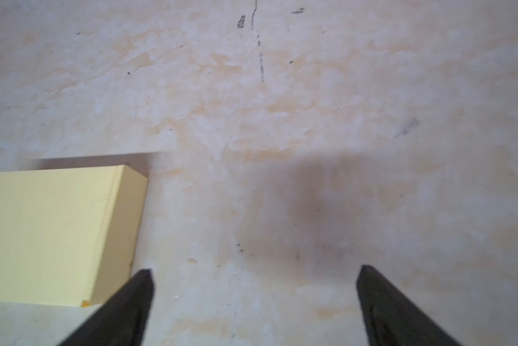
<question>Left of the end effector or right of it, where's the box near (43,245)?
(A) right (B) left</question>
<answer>B</answer>
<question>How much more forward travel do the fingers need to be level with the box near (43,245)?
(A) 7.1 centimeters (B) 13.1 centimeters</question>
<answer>A</answer>
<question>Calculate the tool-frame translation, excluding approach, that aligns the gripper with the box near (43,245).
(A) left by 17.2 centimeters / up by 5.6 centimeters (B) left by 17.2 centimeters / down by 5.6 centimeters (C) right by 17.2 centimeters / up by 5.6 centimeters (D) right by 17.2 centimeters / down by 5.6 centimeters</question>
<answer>B</answer>
